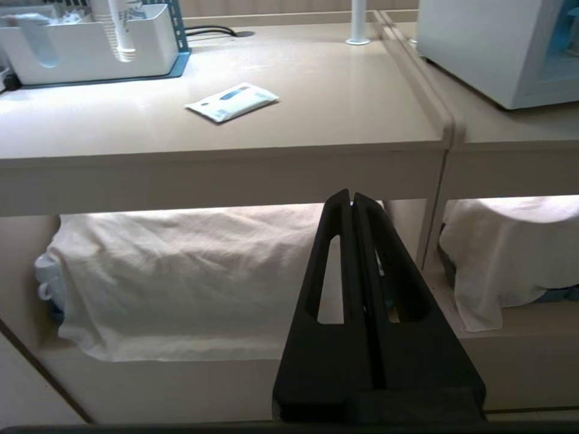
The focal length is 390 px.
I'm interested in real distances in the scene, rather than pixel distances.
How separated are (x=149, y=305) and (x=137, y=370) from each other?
0.149 metres

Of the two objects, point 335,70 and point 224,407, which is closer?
point 335,70

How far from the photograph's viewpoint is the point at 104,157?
0.554 meters

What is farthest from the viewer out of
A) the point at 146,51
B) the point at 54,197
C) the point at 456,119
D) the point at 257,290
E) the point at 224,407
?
the point at 224,407

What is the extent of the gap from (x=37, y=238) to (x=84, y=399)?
42.4cm

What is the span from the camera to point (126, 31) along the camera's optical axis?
73.5cm

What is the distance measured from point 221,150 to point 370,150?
0.661 feet

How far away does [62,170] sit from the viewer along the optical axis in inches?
22.43

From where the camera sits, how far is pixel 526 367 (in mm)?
913

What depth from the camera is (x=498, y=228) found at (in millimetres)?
794

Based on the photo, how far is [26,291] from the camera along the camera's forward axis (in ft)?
2.877

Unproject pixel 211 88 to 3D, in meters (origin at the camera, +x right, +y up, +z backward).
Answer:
(-0.139, 0.232, -0.726)

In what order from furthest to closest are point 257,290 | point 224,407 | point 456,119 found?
point 224,407
point 257,290
point 456,119

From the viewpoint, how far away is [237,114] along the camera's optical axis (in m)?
0.622

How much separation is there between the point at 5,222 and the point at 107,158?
433 mm

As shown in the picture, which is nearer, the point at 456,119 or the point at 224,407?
the point at 456,119

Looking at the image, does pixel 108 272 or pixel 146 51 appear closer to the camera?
pixel 146 51

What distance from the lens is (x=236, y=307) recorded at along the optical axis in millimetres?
872

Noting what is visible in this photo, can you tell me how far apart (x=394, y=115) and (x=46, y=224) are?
80.8 cm

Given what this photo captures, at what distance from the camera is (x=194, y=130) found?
1.948 ft

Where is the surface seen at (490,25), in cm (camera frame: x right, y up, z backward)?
(29.8, 28.5, -56.7)

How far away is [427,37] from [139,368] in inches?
36.40

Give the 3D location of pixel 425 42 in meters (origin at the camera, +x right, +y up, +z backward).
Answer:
(0.269, 0.345, -0.767)
